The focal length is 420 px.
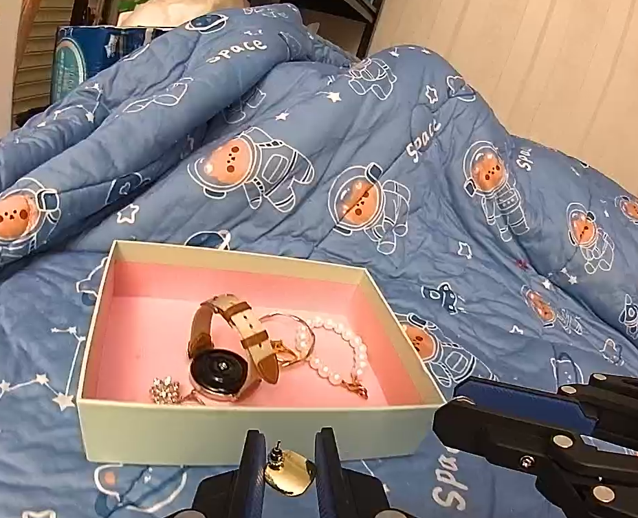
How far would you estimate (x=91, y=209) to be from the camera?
0.313 metres

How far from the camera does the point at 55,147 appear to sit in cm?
32.5

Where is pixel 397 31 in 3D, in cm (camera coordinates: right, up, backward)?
(27.3, 79.6, -129.4)

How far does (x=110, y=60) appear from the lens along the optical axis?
18.57 inches

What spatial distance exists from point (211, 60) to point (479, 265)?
396 millimetres

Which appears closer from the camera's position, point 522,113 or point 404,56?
point 404,56

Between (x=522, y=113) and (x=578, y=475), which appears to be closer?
(x=578, y=475)

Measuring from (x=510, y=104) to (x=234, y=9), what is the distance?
42.40 inches

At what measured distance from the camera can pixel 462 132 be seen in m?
0.496

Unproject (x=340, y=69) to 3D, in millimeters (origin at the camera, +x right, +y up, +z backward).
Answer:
(29, 239, -491)

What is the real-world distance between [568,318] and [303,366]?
43.5 centimetres

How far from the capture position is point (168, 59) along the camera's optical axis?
1.408ft

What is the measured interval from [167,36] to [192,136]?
0.494 ft

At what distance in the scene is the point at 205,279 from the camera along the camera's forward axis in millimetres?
312

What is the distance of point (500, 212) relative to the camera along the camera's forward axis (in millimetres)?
533

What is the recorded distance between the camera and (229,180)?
371mm

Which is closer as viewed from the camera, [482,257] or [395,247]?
[395,247]

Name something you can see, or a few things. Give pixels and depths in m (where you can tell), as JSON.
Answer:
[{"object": "small sparkly ring", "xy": [167, 391]}, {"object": "pale green box", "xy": [214, 436], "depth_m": 0.185}, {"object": "gold earring", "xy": [291, 472], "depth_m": 0.134}, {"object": "pearl bracelet", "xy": [339, 352]}, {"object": "watch", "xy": [222, 362], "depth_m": 0.260}]
